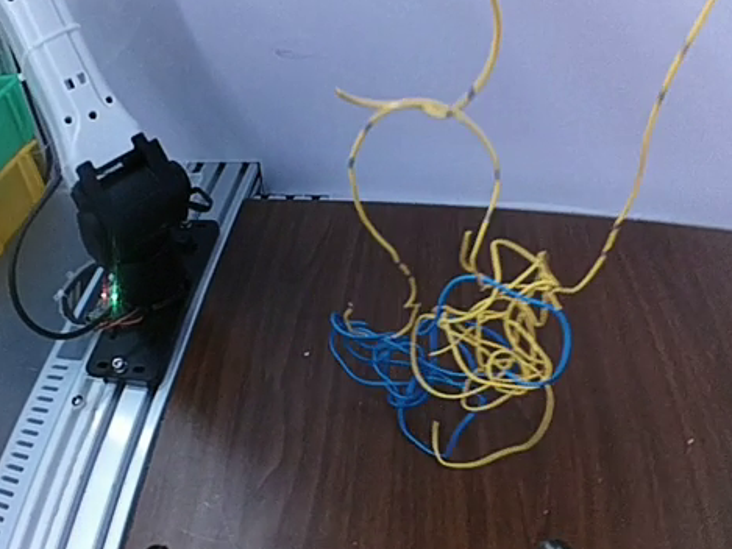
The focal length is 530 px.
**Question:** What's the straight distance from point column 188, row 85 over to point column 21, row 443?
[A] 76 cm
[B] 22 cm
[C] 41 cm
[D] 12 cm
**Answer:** C

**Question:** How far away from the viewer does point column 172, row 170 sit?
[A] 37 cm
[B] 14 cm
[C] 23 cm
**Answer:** A

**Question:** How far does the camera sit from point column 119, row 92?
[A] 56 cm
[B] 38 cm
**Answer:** A

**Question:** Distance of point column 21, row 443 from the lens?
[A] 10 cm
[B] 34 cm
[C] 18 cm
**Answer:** B

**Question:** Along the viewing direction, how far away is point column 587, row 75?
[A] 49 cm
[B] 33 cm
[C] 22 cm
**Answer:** A

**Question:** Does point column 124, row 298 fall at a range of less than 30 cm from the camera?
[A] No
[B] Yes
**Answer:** A

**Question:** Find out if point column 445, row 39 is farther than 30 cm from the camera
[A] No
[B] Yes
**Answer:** B

